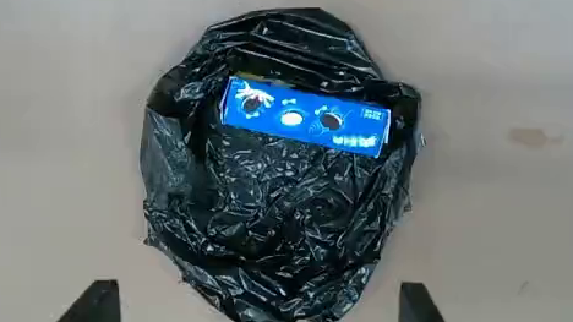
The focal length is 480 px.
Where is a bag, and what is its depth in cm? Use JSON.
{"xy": [272, 239], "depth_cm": 60.0}
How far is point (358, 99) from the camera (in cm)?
51.3
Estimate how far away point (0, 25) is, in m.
0.548
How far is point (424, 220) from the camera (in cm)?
60.1
